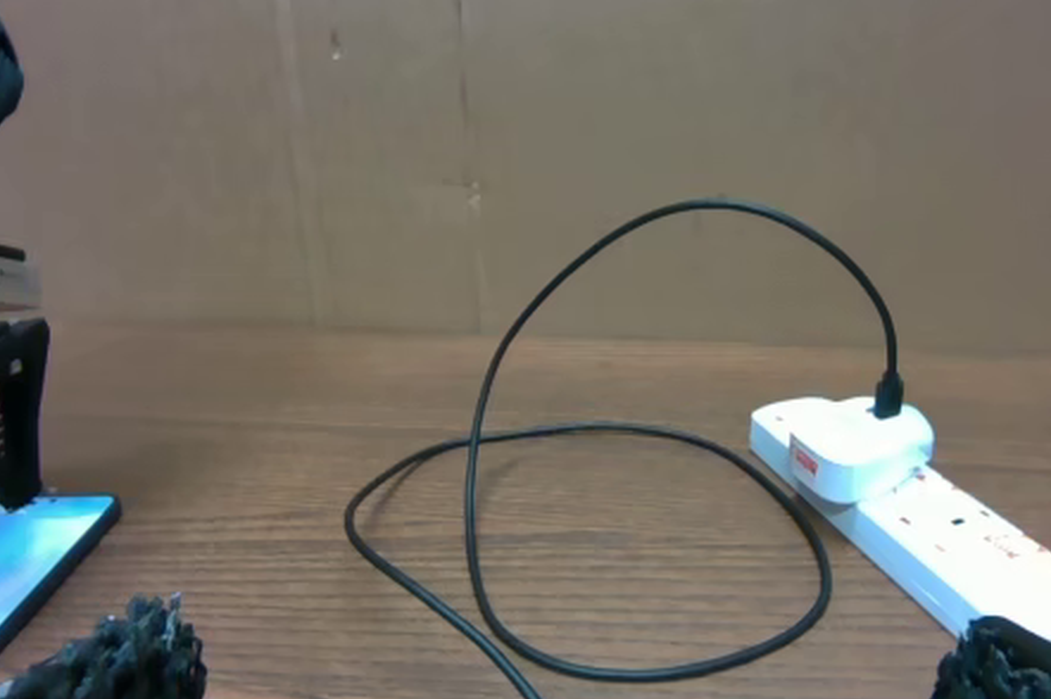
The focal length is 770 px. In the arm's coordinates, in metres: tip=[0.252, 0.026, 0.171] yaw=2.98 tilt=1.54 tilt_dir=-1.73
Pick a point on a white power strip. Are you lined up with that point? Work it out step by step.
White power strip: at (850, 457)
Going straight down, the gripper lands: below the image
Gap right in the image ≈ 0.125 m
Gap up in the image ≈ 0.250 m
Image right, in the arm's axes = (cos(yaw), sin(yaw)) = (cos(2.98), sin(2.98)) = (-0.987, 0.161)
Image up, in the arm's axes = (-sin(yaw), cos(yaw)) = (-0.161, -0.987)
Move = gap right × image right + gap up × image up = 0.125 × (-0.987, 0.161) + 0.250 × (-0.161, -0.987) = (-0.164, -0.227) m
Target = tip + move = (0.252, 0.026) + (-0.164, -0.227) = (0.088, -0.201) m
Length of the move = √((-0.164)² + (-0.227)²) = 0.280 m
Lined up (within 0.02 m)? 0.280 ≥ 0.02, so no
